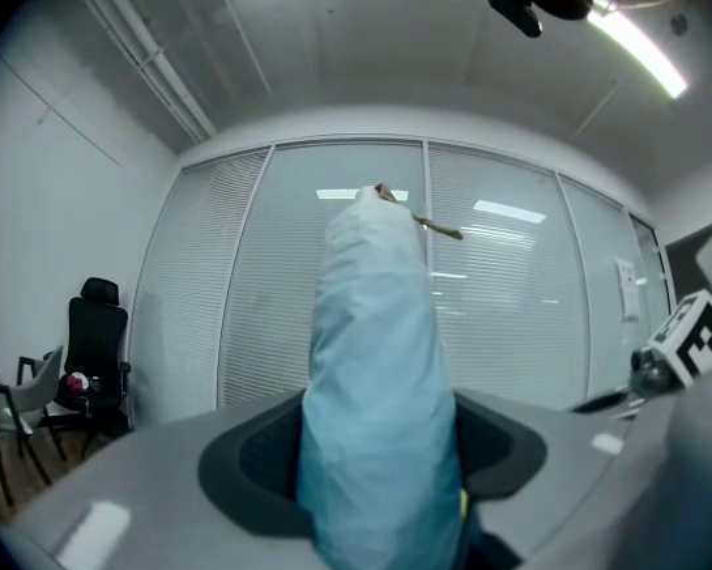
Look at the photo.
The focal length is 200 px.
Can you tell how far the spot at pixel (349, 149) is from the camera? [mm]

about 1210 mm

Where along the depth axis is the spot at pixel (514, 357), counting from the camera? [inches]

about 30.7 in

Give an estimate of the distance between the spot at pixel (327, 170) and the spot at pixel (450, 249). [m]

about 0.900 m

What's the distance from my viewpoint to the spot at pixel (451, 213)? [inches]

about 39.8 in

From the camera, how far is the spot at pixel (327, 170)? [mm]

about 1176 mm

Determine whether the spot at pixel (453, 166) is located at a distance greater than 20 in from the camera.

yes

